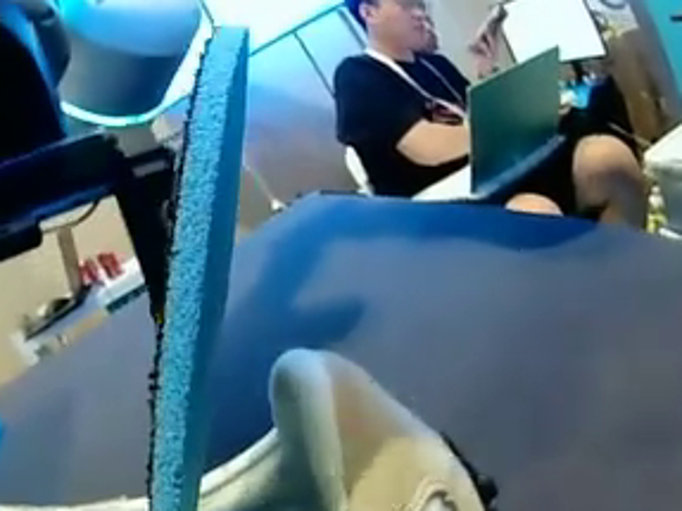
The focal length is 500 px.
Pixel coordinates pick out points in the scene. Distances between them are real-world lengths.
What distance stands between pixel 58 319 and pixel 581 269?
1.620 meters

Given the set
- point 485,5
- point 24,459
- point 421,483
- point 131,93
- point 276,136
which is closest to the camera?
point 421,483

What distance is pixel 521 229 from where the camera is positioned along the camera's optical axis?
1.448ft

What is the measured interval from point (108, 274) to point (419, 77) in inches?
48.62

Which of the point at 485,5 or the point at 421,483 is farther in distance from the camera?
the point at 485,5

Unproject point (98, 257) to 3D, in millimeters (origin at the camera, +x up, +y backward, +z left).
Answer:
(13, -1654, 855)

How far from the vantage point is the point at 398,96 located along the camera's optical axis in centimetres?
125.5

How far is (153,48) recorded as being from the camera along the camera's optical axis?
29.1 centimetres

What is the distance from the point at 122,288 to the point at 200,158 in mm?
1696

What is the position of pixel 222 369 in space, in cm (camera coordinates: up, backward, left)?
(-10.2, -43.4, 10.6)

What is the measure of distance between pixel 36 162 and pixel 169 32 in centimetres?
18.3

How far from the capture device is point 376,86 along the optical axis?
1258mm

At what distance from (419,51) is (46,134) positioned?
1356mm

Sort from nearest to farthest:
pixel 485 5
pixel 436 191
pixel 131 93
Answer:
pixel 131 93
pixel 436 191
pixel 485 5

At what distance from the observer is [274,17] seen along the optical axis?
66.42 inches

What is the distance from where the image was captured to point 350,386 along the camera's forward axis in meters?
0.111

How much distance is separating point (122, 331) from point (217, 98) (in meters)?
0.735

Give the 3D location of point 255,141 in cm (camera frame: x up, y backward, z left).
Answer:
(47.0, -201.1, 32.4)

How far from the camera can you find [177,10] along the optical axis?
0.296m

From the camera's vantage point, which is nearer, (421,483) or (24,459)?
(421,483)

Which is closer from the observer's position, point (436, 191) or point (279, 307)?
point (279, 307)

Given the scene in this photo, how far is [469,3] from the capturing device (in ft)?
7.748

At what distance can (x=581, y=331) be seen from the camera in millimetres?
277
